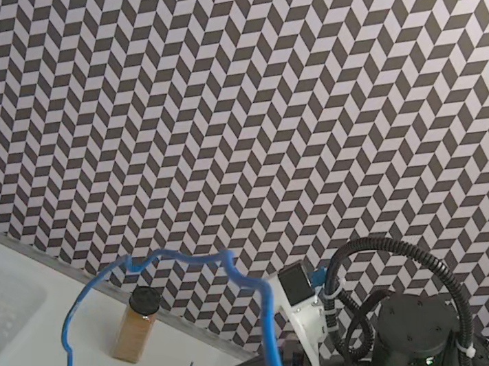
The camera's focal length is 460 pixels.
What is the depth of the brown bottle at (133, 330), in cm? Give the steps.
True size ~ 11.1 cm
Opposite edges: (123, 360), (150, 287)
Size in pixels = sqrt((150 - 123)**2 + (360 - 287)**2) = 78 px
Depth = focal length * true size / size in pixels = 460 * 11.1 / 78 = 65.5 cm
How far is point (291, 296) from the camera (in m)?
0.41
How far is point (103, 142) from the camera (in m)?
0.76
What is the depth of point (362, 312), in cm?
41.0
